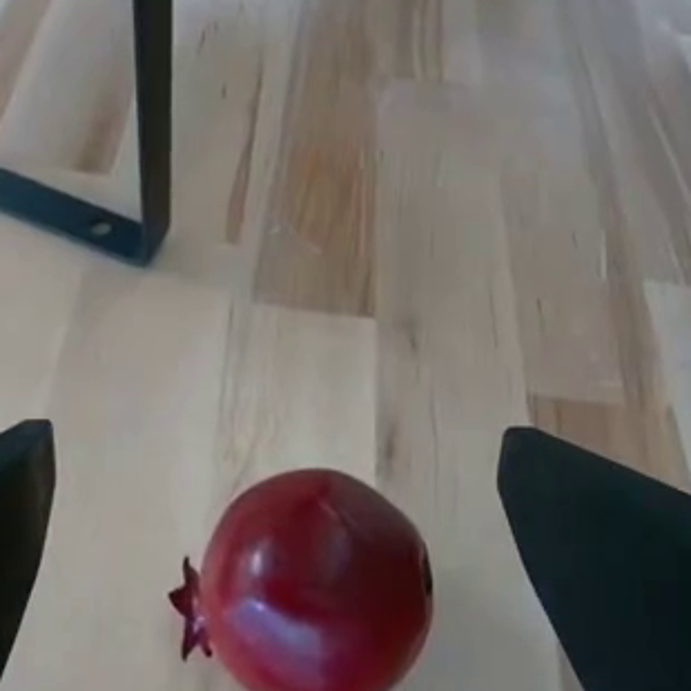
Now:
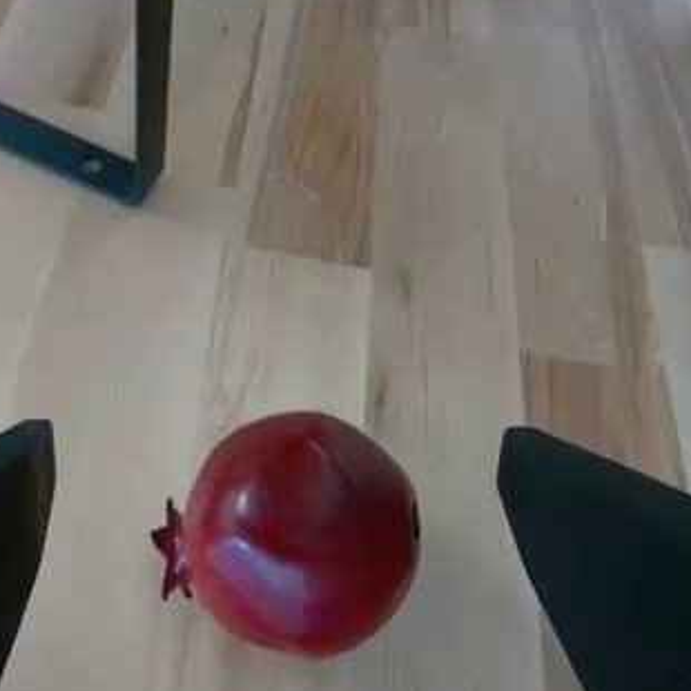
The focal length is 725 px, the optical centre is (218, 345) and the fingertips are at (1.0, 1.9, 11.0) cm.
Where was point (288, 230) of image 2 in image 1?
[293, 284]
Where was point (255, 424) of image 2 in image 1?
[266, 482]
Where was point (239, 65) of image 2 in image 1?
[239, 126]
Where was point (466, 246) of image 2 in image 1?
[469, 292]
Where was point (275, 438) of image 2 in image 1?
[286, 495]
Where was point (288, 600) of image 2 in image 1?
[304, 658]
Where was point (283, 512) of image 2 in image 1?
[296, 570]
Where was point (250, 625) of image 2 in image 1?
[268, 684]
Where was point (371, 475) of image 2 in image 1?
[381, 531]
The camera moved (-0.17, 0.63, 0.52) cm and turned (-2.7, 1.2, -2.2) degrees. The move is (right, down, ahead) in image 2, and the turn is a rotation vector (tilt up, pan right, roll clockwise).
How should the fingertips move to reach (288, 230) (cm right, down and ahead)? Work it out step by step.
Same point in image 1: (293, 284)
Lens distortion: small
With the camera's turn undone = (293, 284) rotated by (2.7, -1.2, 2.2) degrees = (281, 252)
Parallax in y = 252 - 230 = 22 px
Pixels from centre = 252 - 345 = -93 px
Depth = (focal length * move down - pixels from centre * move ahead) / parallax = (725 * 0.63 - (-93) * 0.52) / 22 = (456.75 - (-48.36)) / 22 = 505.11 / 22 = 23.0 cm
Right of the camera = (x - centre x) * depth / focal length = (288 - 218) * 23.0 / 725 = 2.2 cm
Down from the camera = (y - centre y) * depth / focal length = (230 - 345) * 23.0 / 725 = -3.6 cm
From the fingertips = (right, down, depth) - fingertips = (2.2, -3.6, 23.0) - (1.0, 1.9, 11.0) = (1.2, -5.5, 12.0) cm
Would the fingertips close on that exact spot? no
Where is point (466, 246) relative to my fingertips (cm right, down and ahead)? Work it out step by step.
Same point in image 1: (469, 292)
Lens distortion: small, but the point shifts too little to triangulate reliably
Estimated depth ~ 22.5 cm
Right of the camera = (x - centre x) * depth / focal length = (466 - 218) * 22.5 / 725 = 7.7 cm
Down from the camera = (y - centre y) * depth / focal length = (246 - 345) * 22.5 / 725 = -3.1 cm
From the fingertips = (right, down, depth) - fingertips = (7.7, -3.1, 22.5) - (1.0, 1.9, 11.0) = (6.7, -5.0, 11.5) cm
Would the fingertips close on that exact spot? no
